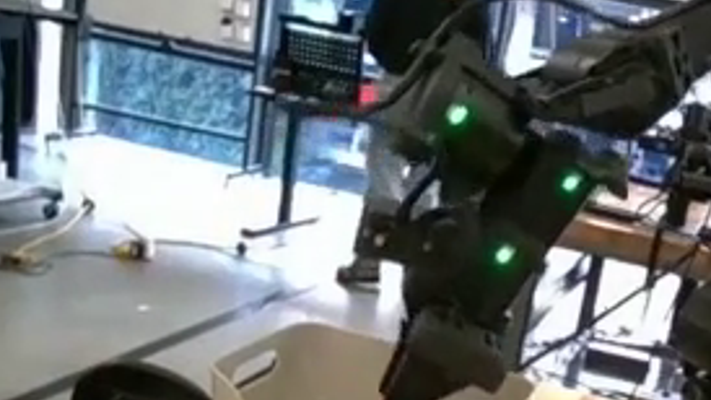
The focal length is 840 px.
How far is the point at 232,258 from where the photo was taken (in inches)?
171.60

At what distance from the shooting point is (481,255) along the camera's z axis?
0.497 meters

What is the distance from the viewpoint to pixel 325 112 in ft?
15.217

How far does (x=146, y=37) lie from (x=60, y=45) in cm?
47.1

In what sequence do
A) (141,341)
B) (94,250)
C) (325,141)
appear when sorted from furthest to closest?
(325,141), (94,250), (141,341)

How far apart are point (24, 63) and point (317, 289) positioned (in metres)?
2.015

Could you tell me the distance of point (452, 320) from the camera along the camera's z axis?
1.547 ft

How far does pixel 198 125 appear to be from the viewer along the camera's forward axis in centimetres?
534.2

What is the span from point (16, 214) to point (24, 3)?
1049 mm

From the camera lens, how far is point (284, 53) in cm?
477.8

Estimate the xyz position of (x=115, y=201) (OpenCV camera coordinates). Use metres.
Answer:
(-1.250, 0.027, 4.973)

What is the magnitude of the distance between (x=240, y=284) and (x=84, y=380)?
10.983 ft

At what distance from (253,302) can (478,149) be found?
3.330m

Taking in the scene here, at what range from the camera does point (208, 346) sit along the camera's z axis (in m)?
3.179

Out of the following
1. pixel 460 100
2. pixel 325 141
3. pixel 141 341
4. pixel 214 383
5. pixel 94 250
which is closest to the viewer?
pixel 460 100

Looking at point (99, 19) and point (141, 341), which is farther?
point (99, 19)

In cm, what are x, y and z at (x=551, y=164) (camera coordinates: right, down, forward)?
(11.5, -2.2, 49.1)

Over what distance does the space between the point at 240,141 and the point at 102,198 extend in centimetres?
80.9

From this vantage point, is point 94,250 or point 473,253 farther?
point 94,250

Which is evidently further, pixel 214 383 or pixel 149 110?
pixel 149 110

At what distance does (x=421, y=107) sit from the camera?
18.73 inches

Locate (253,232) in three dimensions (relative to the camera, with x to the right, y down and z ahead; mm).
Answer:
(-511, 181, 4671)

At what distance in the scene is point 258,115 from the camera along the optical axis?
519.8cm
